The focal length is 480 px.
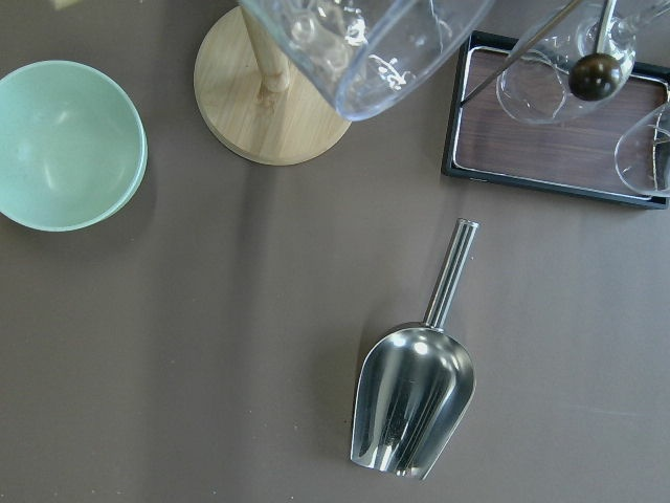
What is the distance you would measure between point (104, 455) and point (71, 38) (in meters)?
0.375

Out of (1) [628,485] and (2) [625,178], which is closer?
(2) [625,178]

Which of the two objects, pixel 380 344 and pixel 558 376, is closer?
pixel 380 344

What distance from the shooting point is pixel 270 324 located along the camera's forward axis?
0.440m

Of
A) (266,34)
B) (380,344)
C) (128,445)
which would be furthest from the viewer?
(128,445)

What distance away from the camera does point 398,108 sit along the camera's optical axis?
44.9cm

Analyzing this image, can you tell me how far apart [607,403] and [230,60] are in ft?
1.545

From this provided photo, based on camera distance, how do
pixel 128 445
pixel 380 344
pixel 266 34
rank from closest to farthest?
pixel 266 34, pixel 380 344, pixel 128 445

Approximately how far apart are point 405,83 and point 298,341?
0.301m

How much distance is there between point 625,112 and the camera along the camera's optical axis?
0.455 metres

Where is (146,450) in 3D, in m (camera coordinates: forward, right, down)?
(0.433, -0.170, 0.179)

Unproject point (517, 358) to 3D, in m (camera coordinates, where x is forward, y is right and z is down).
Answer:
(0.451, 0.169, 0.102)

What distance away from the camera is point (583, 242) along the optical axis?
17.97 inches

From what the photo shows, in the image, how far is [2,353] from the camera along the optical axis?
428mm

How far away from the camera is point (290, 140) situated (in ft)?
1.425

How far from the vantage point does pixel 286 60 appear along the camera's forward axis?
385 mm

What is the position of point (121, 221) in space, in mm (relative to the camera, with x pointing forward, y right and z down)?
(435, -192, -25)

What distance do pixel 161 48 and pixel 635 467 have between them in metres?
0.589

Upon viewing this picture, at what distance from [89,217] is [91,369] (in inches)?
5.52

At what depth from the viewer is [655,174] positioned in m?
0.406

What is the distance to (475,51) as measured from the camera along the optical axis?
445 millimetres

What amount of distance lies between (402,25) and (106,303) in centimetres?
36.9
